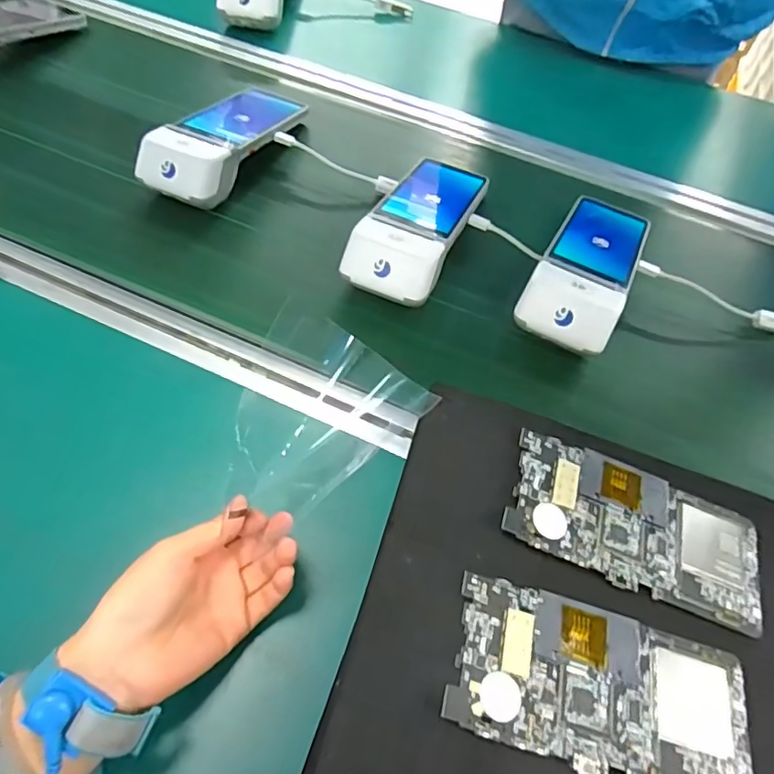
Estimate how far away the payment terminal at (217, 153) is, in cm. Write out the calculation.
Edges: (134, 175), (307, 107)
Actual size: about 19.3 cm
Size in the image = sqrt((307 - 134)^2 + (175 - 107)^2) = 186 px
Focal length: about 560 px
Depth = focal length * actual size / size in the image = 560 * 19.3 / 186 = 58.1 cm
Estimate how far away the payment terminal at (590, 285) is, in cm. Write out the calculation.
Edges: (615, 207), (555, 344)
Actual size: about 14.5 cm
Size in the image = sqrt((615 - 555)^2 + (344 - 207)^2) = 150 px
Depth = focal length * actual size / size in the image = 560 * 14.5 / 150 = 54.1 cm
